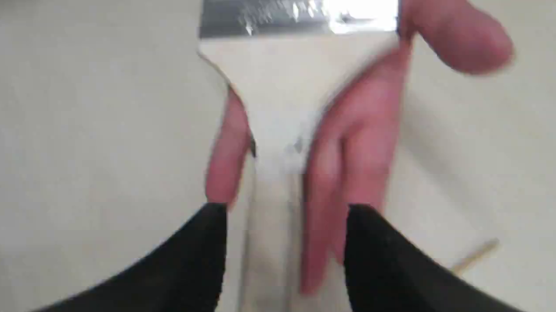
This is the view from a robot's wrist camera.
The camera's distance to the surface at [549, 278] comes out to 23.2 centimetres.
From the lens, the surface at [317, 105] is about 15.0 centimetres away.
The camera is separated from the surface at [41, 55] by 39.2 centimetres.
